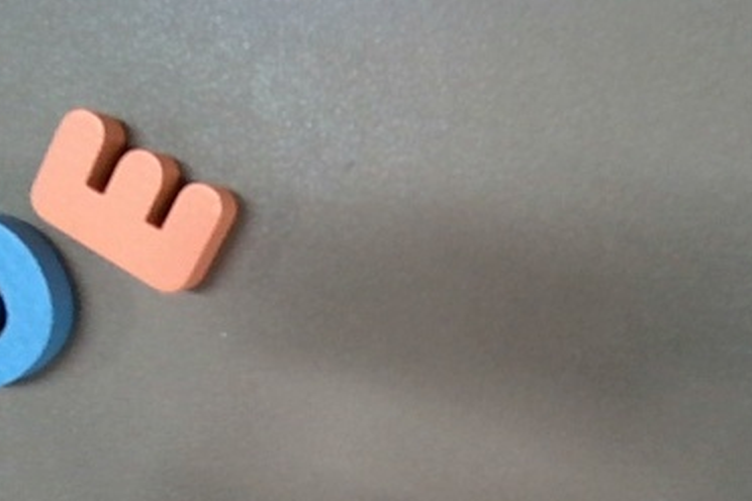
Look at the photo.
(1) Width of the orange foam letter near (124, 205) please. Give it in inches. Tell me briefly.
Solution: roughly 0.8 in
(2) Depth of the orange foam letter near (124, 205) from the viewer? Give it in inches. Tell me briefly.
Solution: 5.2 in from the camera.
